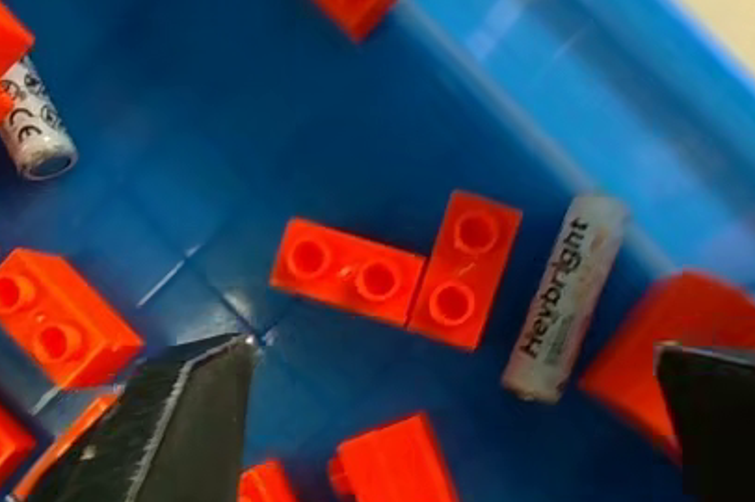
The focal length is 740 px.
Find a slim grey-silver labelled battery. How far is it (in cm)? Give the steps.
Location: (562, 292)
Edges: (527, 398), (606, 195)
Span in the image = sqrt((606 - 527)^2 + (398 - 195)^2) = 218 px
Actual span: about 4.8 cm
Distance = focal length * actual span / span in the image = 740 * 4.8 / 218 = 16.3 cm
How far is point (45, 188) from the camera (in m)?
0.182
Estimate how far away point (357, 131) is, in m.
0.176
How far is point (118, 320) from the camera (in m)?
0.179
